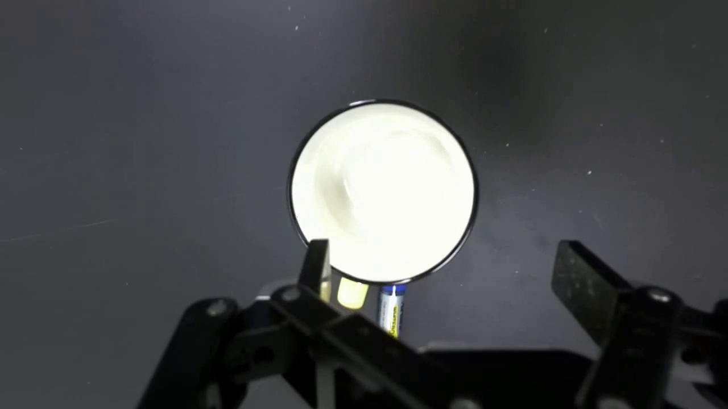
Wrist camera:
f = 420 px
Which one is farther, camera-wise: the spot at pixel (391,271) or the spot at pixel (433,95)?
spot at pixel (433,95)
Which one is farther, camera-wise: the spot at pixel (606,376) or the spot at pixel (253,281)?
spot at pixel (253,281)
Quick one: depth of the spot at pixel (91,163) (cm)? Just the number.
31.4
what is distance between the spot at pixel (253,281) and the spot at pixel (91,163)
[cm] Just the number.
15.0
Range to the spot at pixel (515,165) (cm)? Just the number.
27.8
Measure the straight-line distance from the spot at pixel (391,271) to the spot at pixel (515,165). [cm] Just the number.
12.3
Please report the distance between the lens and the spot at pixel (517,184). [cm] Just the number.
28.1
